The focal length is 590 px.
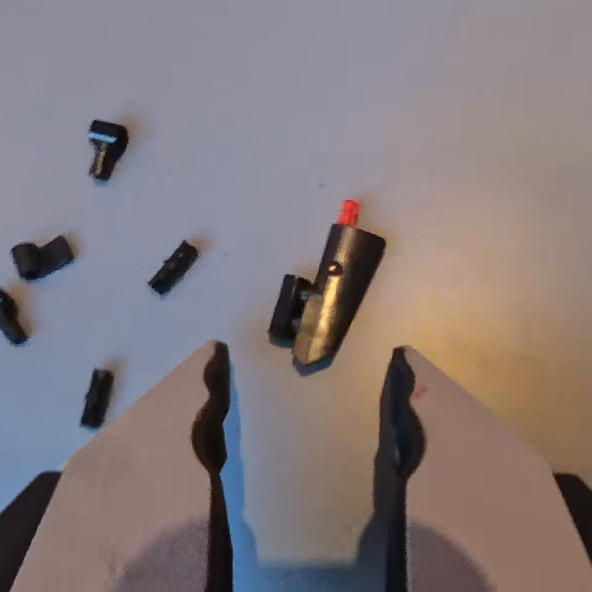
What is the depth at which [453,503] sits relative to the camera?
8.2cm

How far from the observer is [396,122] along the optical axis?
0.174 m

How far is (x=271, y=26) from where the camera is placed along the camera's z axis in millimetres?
187

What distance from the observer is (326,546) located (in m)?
0.143

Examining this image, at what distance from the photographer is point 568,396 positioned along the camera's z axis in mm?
146

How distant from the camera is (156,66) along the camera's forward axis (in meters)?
0.188

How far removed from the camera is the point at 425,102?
0.174m

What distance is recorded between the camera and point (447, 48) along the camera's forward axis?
178 millimetres
